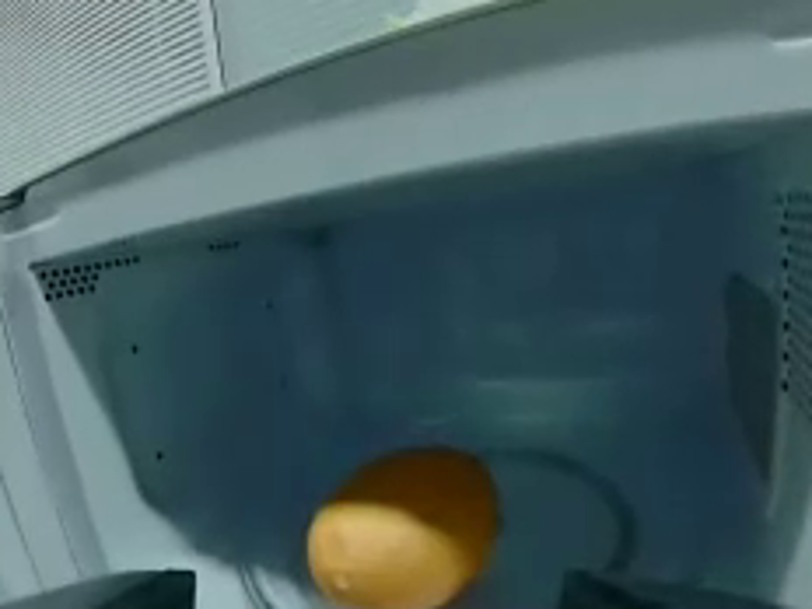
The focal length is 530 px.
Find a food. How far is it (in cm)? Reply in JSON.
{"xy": [407, 533], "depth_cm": 18.4}
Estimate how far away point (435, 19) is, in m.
0.109
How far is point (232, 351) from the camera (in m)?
0.349
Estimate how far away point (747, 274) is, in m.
0.199
